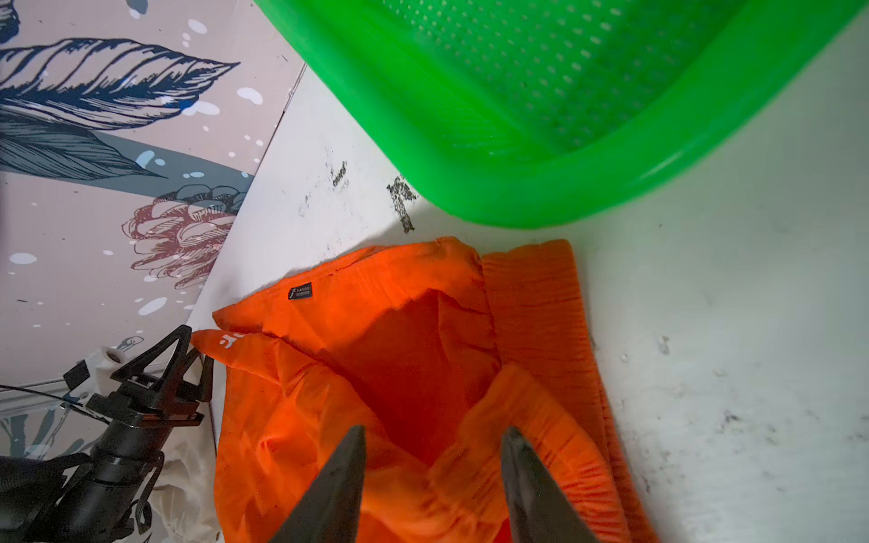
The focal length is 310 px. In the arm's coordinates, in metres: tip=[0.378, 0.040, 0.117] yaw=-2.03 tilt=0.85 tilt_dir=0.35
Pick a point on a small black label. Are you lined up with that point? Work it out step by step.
Small black label: at (300, 291)
Going straight down, the gripper lands at: (545, 371)
Error right in the image ≈ -0.251 m
Error up in the image ≈ 0.044 m
Image right, in the arm's axes = (cos(yaw), sin(yaw)) = (cos(-2.03), sin(-2.03)) = (-0.443, -0.896)
Image up, in the arm's axes = (-sin(yaw), cos(yaw)) = (0.896, -0.443)
Move = error right · image right + error up · image up = -0.251 · (-0.443, -0.896) + 0.044 · (0.896, -0.443) = (0.151, 0.205) m
Goal = tip + move = (0.378, 0.040) + (0.151, 0.205) = (0.529, 0.245) m
Distance to move = √(0.151² + 0.205²) = 0.255 m
Lined up (within 0.02 m)? 0.255 ≥ 0.02, so no
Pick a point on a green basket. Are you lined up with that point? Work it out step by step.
Green basket: at (517, 207)
Going straight down, the gripper lands at: (545, 371)
Error right in the image ≈ 0.028 m (measured in the arm's xy plane; from this camera angle, the point appears left of the landing spot)
Error up in the image ≈ 0.066 m
Image right, in the arm's axes = (cos(yaw), sin(yaw)) = (cos(-2.03), sin(-2.03)) = (-0.443, -0.896)
Image up, in the arm's axes = (-sin(yaw), cos(yaw)) = (0.896, -0.443)
Move = error right · image right + error up · image up = 0.028 · (-0.443, -0.896) + 0.066 · (0.896, -0.443) = (0.047, -0.054) m
Goal = tip + move = (0.378, 0.040) + (0.047, -0.054) = (0.425, -0.014) m
Distance to move = √(0.047² + (-0.054)²) = 0.072 m
Lined up (within 0.02 m)? 0.072 ≥ 0.02, so no
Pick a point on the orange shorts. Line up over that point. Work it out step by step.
Orange shorts: at (376, 338)
Going straight down, the gripper lands at: (545, 371)
Error right in the image ≈ -0.133 m
Error up in the image ≈ 0.007 m
Image right, in the arm's axes = (cos(yaw), sin(yaw)) = (cos(-2.03), sin(-2.03)) = (-0.443, -0.896)
Image up, in the arm's axes = (-sin(yaw), cos(yaw)) = (0.896, -0.443)
Move = error right · image right + error up · image up = -0.133 · (-0.443, -0.896) + 0.007 · (0.896, -0.443) = (0.065, 0.116) m
Goal = tip + move = (0.378, 0.040) + (0.065, 0.116) = (0.443, 0.156) m
Distance to move = √(0.065² + 0.116²) = 0.133 m
Lined up before moving (within 0.02 m)? 0.133 ≥ 0.02, so no
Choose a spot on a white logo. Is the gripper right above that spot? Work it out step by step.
White logo: at (227, 340)
Going straight down, the gripper lands at: (545, 371)
Error right in the image ≈ -0.389 m
Error up in the image ≈ -0.014 m (measured in the arm's xy plane; from this camera angle, the point appears above the landing spot)
Image right, in the arm's axes = (cos(yaw), sin(yaw)) = (cos(-2.03), sin(-2.03)) = (-0.443, -0.896)
Image up, in the arm's axes = (-sin(yaw), cos(yaw)) = (0.896, -0.443)
Move = error right · image right + error up · image up = -0.389 · (-0.443, -0.896) + (-0.014) · (0.896, -0.443) = (0.160, 0.355) m
Goal = tip + move = (0.378, 0.040) + (0.160, 0.355) = (0.538, 0.395) m
Distance to move = √(0.160² + 0.355²) = 0.389 m
Lined up (within 0.02 m)? 0.389 ≥ 0.02, so no
